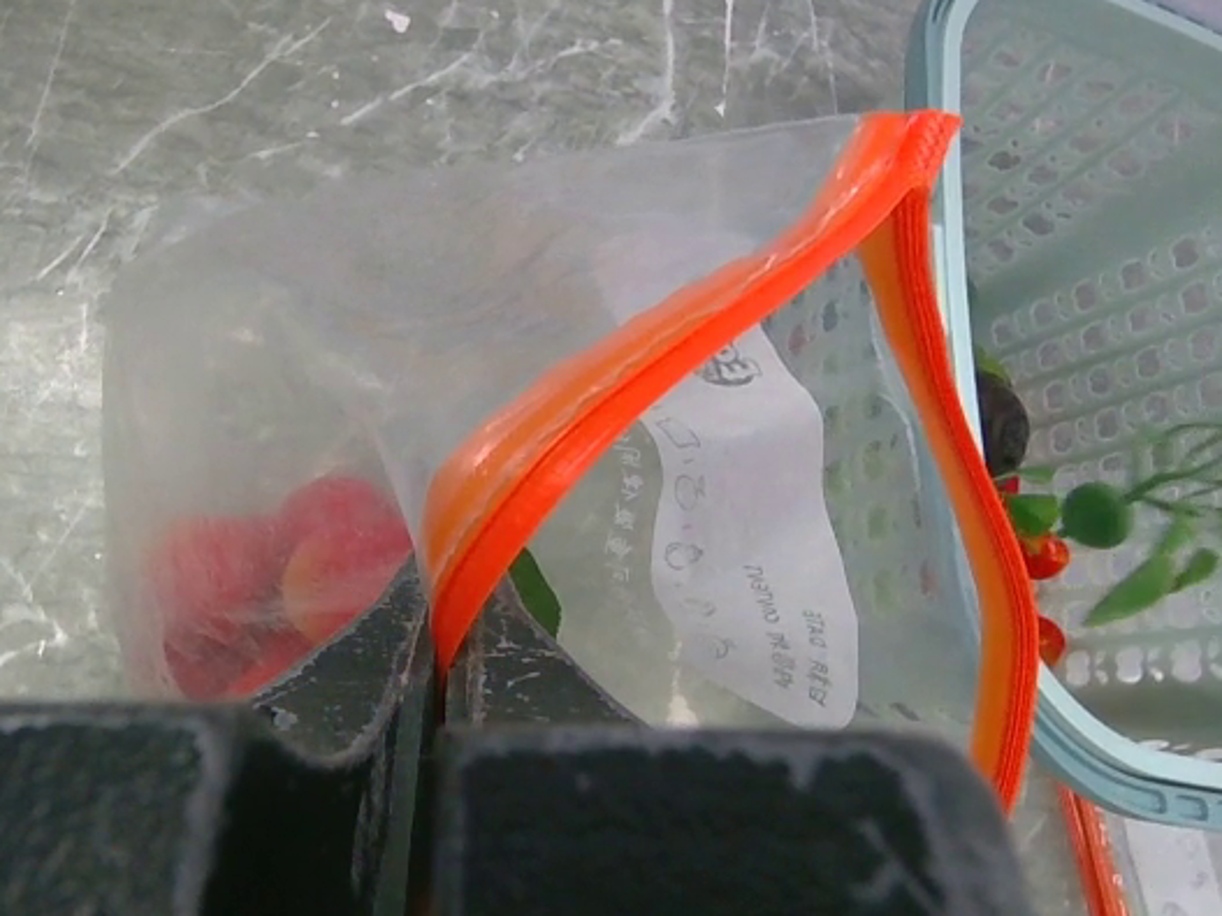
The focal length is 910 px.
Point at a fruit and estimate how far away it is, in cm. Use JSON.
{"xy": [1095, 511], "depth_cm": 40.7}
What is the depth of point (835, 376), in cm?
32.7
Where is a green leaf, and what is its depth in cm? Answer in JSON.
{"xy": [1142, 587], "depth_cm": 38.1}
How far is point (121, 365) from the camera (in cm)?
35.3
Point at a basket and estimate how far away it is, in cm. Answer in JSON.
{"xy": [1090, 188], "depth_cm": 41.3}
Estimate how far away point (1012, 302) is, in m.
0.469
